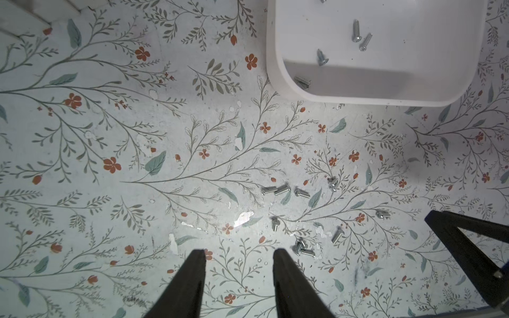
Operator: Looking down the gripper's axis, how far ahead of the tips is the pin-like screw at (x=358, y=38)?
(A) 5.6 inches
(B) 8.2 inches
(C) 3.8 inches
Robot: B
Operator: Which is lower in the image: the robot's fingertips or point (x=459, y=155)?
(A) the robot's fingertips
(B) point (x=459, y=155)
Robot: A
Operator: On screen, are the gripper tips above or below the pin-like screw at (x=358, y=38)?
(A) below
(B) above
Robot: A
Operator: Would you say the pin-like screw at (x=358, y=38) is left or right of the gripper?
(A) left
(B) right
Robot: B
